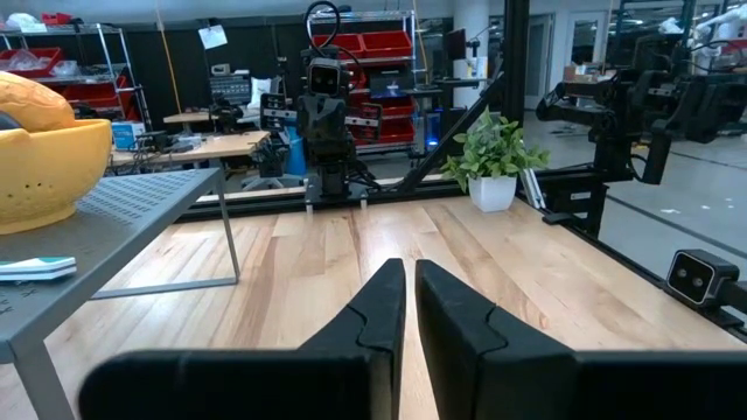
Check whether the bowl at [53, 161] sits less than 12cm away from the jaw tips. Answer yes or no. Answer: No.
